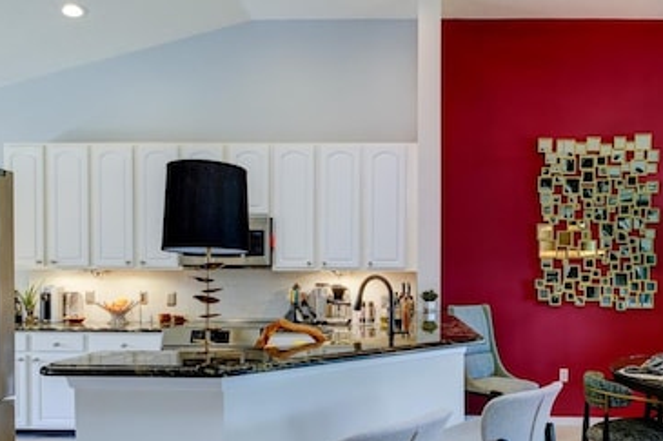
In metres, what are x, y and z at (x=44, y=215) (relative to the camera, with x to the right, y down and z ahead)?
(-2.39, 0.00, 4.76)

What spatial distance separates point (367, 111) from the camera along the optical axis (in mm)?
4857

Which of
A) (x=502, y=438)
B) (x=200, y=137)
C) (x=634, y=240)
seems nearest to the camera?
(x=502, y=438)

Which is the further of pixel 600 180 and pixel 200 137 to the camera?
pixel 200 137

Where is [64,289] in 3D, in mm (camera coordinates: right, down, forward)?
(-2371, 660, 4944)

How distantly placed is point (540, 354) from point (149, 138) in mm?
4059

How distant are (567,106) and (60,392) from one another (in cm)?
485

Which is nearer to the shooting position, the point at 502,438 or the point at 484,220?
the point at 502,438

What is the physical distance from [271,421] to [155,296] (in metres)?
3.60

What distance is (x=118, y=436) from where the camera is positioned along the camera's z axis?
1.53 metres

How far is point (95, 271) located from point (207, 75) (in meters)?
2.06

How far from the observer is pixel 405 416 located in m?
1.91

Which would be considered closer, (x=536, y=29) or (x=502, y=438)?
(x=502, y=438)

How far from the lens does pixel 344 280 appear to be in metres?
4.66

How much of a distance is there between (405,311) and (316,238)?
5.89 ft

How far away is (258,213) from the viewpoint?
15.0 ft

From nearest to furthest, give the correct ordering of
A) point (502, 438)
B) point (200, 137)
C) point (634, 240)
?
point (502, 438)
point (634, 240)
point (200, 137)

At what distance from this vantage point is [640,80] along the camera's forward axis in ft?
14.3

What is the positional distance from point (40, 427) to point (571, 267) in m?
4.58

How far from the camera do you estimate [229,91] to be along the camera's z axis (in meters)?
5.09

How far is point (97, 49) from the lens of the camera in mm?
5066

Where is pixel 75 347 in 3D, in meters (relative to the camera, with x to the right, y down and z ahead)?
(-2.02, 1.04, 4.30)

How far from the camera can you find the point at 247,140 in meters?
5.01
